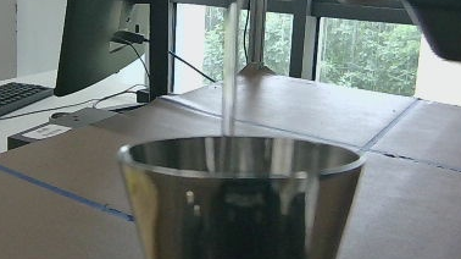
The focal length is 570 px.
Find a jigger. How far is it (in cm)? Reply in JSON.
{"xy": [242, 215], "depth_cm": 19.7}
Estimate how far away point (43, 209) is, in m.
0.631
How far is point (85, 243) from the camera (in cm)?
56.4
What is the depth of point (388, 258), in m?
0.561
